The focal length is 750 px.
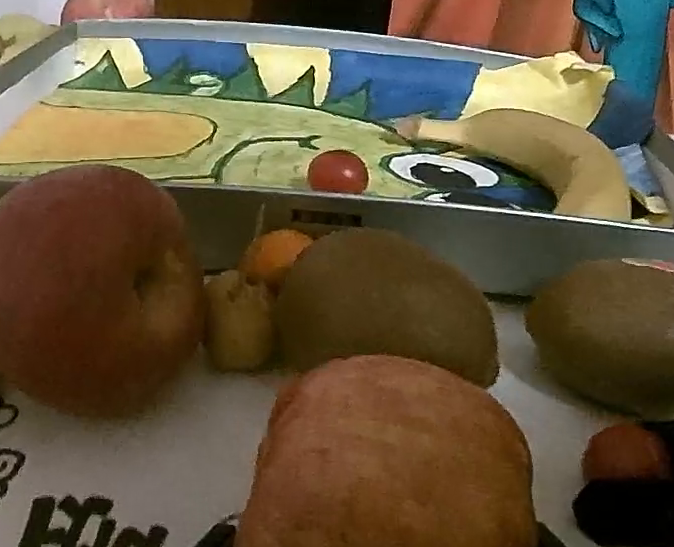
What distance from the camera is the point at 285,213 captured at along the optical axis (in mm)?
253

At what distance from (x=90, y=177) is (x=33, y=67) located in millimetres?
269

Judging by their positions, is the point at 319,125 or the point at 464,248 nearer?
the point at 464,248

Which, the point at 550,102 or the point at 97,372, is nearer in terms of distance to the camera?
the point at 97,372

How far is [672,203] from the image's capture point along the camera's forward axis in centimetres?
33.1

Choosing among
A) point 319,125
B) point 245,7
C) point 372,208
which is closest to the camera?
point 372,208

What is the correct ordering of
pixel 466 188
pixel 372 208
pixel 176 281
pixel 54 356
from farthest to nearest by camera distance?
1. pixel 466 188
2. pixel 372 208
3. pixel 176 281
4. pixel 54 356

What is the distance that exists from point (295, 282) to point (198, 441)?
0.171 ft

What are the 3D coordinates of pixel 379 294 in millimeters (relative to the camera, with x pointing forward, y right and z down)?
(198, 11, 5)

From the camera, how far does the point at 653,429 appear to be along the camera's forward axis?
0.190 meters

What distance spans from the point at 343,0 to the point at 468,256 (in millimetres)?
564

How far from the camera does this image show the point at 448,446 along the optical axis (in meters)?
0.122

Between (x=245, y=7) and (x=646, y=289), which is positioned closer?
(x=646, y=289)

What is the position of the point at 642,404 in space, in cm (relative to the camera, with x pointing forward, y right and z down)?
(21.6, 9.6, 4.0)

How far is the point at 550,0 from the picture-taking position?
724mm

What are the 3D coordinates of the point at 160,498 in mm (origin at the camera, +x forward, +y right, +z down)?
(181, -46, 57)

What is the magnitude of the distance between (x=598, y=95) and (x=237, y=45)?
23.4 cm

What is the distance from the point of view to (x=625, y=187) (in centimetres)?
32.2

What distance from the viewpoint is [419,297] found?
199mm

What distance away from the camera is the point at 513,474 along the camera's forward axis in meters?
0.126

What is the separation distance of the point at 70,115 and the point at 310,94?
0.480 feet

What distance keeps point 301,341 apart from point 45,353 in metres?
0.069

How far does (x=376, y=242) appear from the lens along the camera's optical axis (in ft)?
0.696
